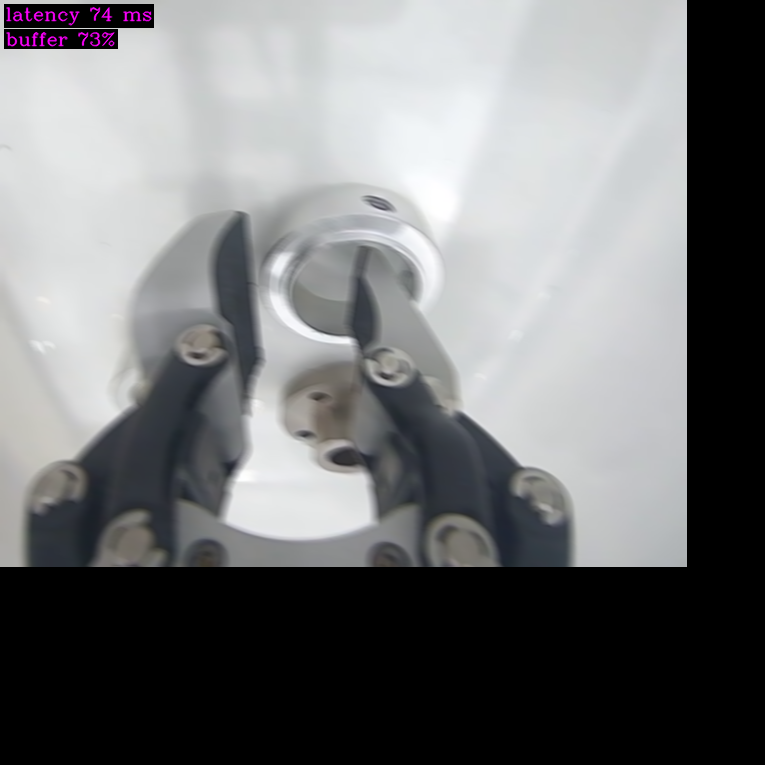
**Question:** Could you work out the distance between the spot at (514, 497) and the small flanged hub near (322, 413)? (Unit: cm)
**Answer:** 10.3 cm

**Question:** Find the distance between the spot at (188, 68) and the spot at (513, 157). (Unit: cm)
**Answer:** 8.6 cm

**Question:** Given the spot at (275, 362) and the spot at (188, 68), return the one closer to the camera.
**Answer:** the spot at (188, 68)

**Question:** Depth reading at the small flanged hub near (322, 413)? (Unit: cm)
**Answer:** 17.0 cm

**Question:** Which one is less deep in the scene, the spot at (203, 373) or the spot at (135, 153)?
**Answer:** the spot at (203, 373)

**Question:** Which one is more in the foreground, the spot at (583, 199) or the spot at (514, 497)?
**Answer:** the spot at (514, 497)

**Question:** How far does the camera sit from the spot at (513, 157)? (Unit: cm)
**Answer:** 11.8 cm

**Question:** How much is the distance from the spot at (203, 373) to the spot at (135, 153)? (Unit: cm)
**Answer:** 6.4 cm

